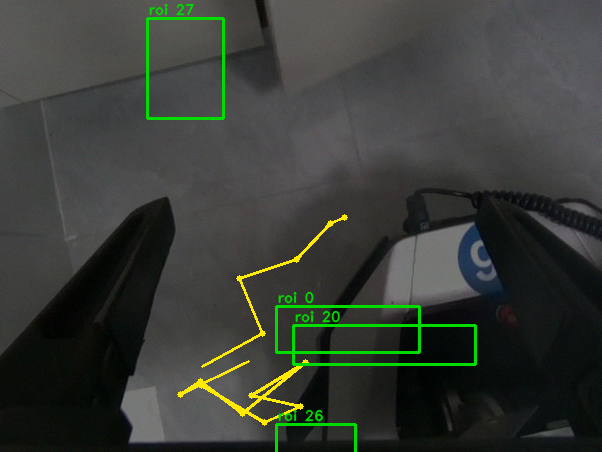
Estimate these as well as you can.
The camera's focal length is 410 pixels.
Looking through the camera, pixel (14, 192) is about six hundred nine millimetres away.
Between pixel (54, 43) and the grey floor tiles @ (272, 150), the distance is three hundred forty-five millimetres.
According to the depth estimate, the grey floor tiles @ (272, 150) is seven hundred twenty millimetres from the camera.
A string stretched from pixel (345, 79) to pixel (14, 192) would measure five hundred fifty millimetres.
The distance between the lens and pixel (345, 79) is seven hundred seven millimetres.
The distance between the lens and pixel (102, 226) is seven hundred nineteen millimetres.
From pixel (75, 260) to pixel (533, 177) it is eight hundred three millimetres.
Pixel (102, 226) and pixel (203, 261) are one hundred ninety millimetres apart.
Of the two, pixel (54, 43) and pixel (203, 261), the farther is pixel (203, 261).
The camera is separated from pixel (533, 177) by seven hundred twelve millimetres.
